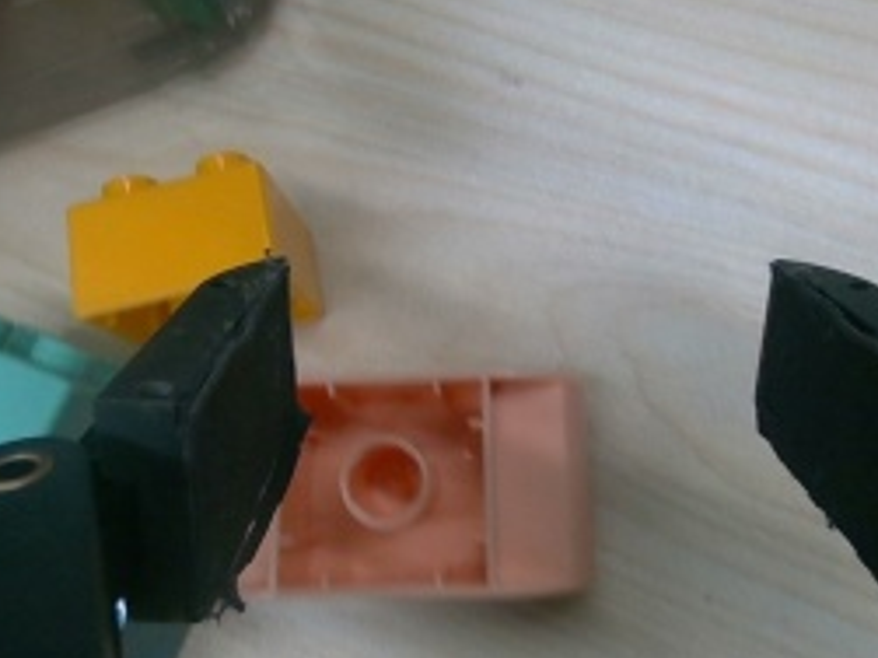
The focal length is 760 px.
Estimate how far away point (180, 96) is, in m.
0.16
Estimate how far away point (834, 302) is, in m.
0.08
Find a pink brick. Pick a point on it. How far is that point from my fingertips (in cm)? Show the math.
Where the fingertips would meet: at (520, 302), depth ≈ 11.2 cm
Pink brick: at (439, 484), depth ≈ 11.8 cm
Ahead = object depth - fingertip depth = 11.8 - 11.2 = 0.6 cm
Right of the fingertips ≈ -1.2 cm
Down from the fingertips ≈ 2.9 cm
Straight-line distance = √(ahead² + right² + down²) = √(0.6² + (-1.2)² + 2.9²) = 3.2 cm
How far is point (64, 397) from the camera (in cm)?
11.0
